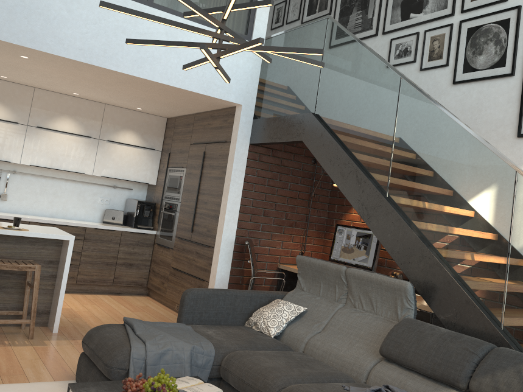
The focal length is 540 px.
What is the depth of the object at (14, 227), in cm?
464.4
